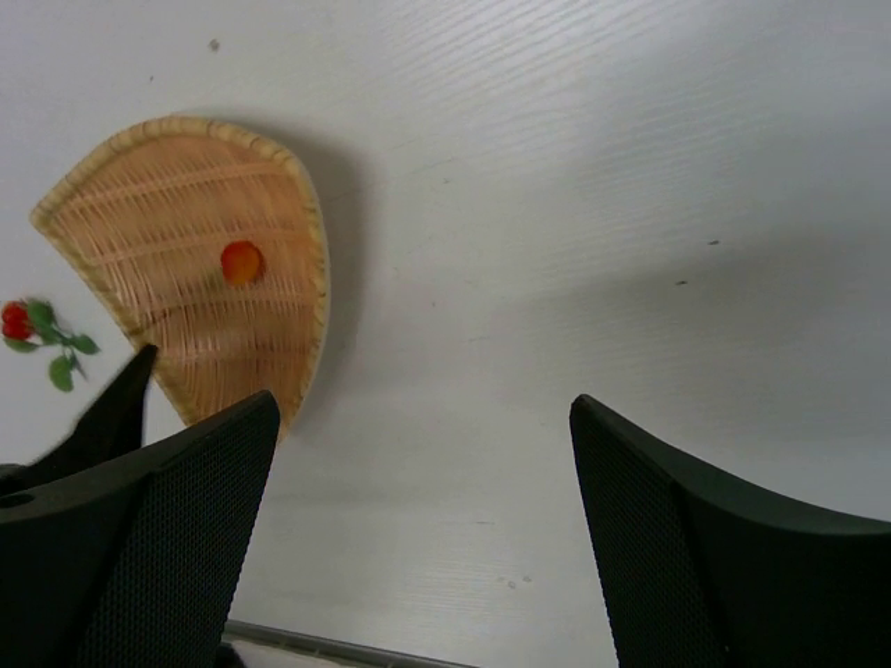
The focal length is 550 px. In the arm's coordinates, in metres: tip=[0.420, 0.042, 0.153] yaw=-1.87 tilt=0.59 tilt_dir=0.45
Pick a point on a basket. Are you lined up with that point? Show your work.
Basket: pixel (144, 216)
Spot straight below the gripper: (553, 258)
Error right in the image ~ -0.260 m
Error up in the image ~ -0.003 m
Image right, in the arm's axes = (cos(yaw), sin(yaw)) = (cos(-1.87), sin(-1.87)) = (-0.295, -0.956)
Image up, in the arm's axes = (-sin(yaw), cos(yaw)) = (0.956, -0.295)
Move = error right * image right + error up * image up = -0.260 * (-0.295, -0.956) + (-0.003) * (0.956, -0.295) = (0.074, 0.249) m
Target = tip + move = (0.420, 0.042) + (0.074, 0.249) = (0.494, 0.291) m
Distance to move = sqrt(0.074**2 + 0.249**2) = 0.260 m
Lined up (within 0.02 m)? 0.260 >= 0.02, so no
